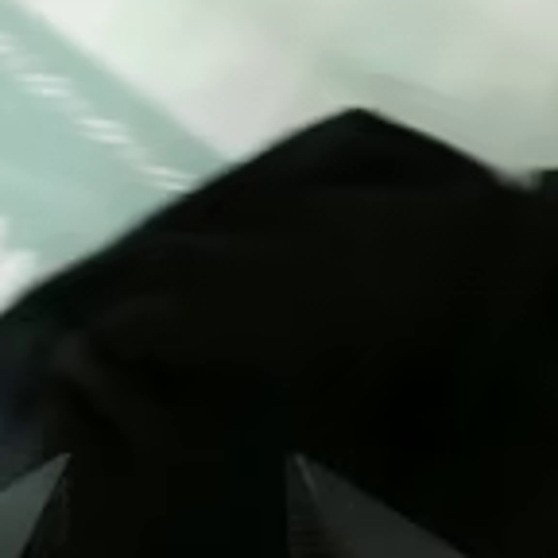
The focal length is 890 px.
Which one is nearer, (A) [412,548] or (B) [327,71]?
(A) [412,548]

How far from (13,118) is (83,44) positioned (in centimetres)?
4.4

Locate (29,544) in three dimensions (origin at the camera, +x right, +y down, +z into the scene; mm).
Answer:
(-42, 45, 146)

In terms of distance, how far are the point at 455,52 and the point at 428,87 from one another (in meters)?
0.013

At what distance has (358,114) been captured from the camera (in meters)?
0.291

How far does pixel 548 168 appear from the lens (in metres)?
0.275

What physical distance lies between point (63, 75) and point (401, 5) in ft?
0.436

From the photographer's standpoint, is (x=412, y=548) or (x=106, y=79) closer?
(x=412, y=548)

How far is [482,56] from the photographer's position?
281 millimetres

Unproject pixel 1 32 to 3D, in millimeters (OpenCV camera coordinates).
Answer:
(-112, -100, 354)

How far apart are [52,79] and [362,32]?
126 mm

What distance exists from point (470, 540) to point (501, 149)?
0.119 meters

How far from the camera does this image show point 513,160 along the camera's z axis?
0.916ft

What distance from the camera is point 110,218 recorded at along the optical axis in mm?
338

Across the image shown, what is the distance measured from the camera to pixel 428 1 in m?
0.286

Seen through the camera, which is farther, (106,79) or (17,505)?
(106,79)

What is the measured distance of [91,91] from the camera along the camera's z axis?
33.8 cm

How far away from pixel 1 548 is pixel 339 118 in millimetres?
192

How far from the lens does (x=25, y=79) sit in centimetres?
35.1

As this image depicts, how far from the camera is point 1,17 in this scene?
0.354 m

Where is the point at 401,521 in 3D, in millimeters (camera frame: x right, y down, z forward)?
(21, 43, 159)
